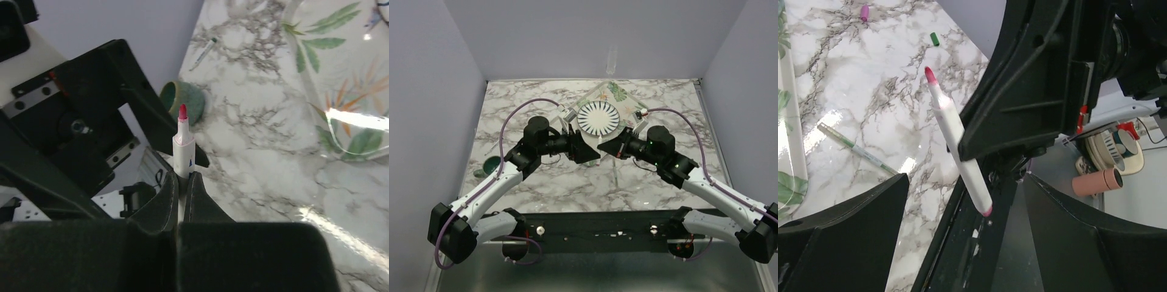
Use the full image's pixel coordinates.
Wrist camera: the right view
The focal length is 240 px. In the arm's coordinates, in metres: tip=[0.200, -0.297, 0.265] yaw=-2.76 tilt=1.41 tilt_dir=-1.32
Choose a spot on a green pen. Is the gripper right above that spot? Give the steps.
Green pen: at (857, 149)
Going straight down, the gripper lands at: (964, 178)
Gap right in the image ≈ -0.018 m
Gap up in the image ≈ 0.112 m
Image right, in the arm's axes = (cos(yaw), sin(yaw)) = (cos(-2.76), sin(-2.76)) = (-0.928, -0.372)
Image up, in the arm's axes = (-sin(yaw), cos(yaw)) = (0.372, -0.928)
Move = gap right · image right + gap up · image up = -0.018 · (-0.928, -0.372) + 0.112 · (0.372, -0.928) = (0.058, -0.097) m
Goal = tip + move = (0.200, -0.297) + (0.058, -0.097) = (0.258, -0.394) m
Length of the move = √(0.058² + (-0.097)²) = 0.113 m
Lined up (within 0.02 m)? 0.113 ≥ 0.02, so no
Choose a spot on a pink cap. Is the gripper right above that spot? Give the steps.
Pink cap: at (864, 12)
Going straight down, the gripper lands at: (964, 178)
Gap right in the image ≈ -0.069 m
Gap up in the image ≈ 0.380 m
Image right, in the arm's axes = (cos(yaw), sin(yaw)) = (cos(-2.76), sin(-2.76)) = (-0.928, -0.372)
Image up, in the arm's axes = (-sin(yaw), cos(yaw)) = (0.372, -0.928)
Move = gap right · image right + gap up · image up = -0.069 · (-0.928, -0.372) + 0.380 · (0.372, -0.928) = (0.205, -0.327) m
Goal = tip + move = (0.200, -0.297) + (0.205, -0.327) = (0.405, -0.624) m
Length of the move = √(0.205² + (-0.327)²) = 0.386 m
Lined up (within 0.02 m)? 0.386 ≥ 0.02, so no
